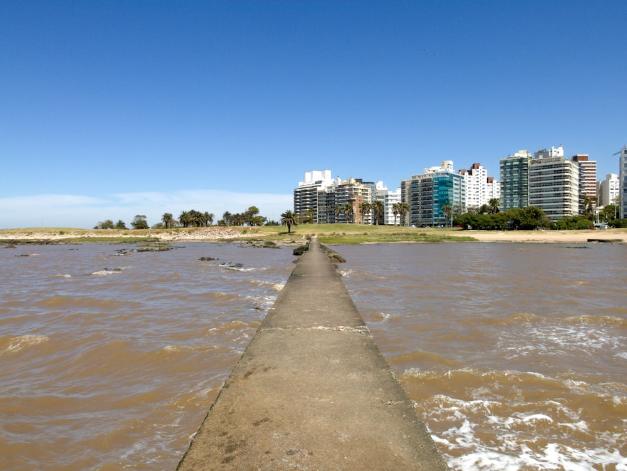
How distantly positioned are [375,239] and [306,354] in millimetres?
63255

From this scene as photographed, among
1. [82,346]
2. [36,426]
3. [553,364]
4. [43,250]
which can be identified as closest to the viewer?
[36,426]

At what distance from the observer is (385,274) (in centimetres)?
2033

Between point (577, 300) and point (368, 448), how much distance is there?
12.6 metres

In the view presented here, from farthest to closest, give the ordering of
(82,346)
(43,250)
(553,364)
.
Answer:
(43,250) → (82,346) → (553,364)

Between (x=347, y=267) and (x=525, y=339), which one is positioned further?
(x=347, y=267)

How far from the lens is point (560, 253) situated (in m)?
38.2

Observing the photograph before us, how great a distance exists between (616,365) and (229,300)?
9981 millimetres

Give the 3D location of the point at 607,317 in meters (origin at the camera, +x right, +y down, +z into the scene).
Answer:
(7.52, 2.11, 9.83)

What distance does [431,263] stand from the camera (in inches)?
1083

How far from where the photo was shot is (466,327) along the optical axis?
8859 mm

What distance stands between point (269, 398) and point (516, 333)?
22.2 feet

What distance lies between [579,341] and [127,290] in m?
14.5

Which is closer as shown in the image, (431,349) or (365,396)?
(365,396)

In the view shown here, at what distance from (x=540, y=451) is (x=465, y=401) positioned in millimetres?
1142

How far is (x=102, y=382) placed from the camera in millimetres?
5848

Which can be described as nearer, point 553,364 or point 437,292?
point 553,364

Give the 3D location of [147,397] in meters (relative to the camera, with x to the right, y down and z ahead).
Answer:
(-2.27, 2.21, 5.23)

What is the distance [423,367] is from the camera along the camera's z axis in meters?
6.25

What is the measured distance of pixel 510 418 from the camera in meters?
4.61

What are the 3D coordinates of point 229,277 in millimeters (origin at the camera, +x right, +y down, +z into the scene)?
(-4264, 2124, 19594)

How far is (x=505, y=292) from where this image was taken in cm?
1430

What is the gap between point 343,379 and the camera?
4.17 m
